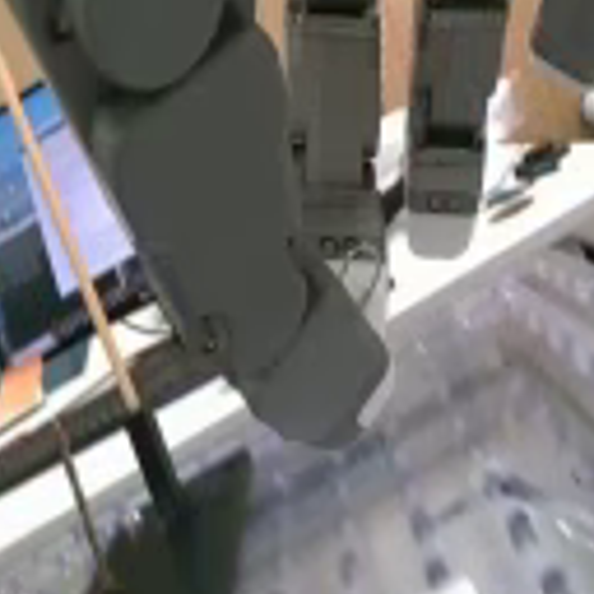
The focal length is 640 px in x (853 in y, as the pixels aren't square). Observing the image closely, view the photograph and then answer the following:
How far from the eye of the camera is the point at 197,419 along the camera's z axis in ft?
2.271

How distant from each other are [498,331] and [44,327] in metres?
0.913

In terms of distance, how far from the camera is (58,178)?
1.038m

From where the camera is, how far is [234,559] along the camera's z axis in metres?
0.240

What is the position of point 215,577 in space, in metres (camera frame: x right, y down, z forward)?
(-0.028, 0.072, 0.228)

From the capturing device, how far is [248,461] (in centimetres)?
31.0

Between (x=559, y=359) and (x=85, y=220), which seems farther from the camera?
(x=85, y=220)

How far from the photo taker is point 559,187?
718 mm

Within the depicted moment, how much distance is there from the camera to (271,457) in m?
0.311

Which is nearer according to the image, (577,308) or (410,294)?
(577,308)

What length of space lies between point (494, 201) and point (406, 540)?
66.4cm

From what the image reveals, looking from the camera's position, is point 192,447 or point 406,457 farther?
point 192,447

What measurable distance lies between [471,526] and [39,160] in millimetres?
207

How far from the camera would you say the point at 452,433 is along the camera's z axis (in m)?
0.241

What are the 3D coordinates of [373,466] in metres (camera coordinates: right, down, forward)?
(0.030, 0.049, 0.253)

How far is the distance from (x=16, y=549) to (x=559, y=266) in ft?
1.901

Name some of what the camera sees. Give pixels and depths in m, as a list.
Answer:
- dark block (187,591): 0.229 m

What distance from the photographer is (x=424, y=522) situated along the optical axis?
0.203 m
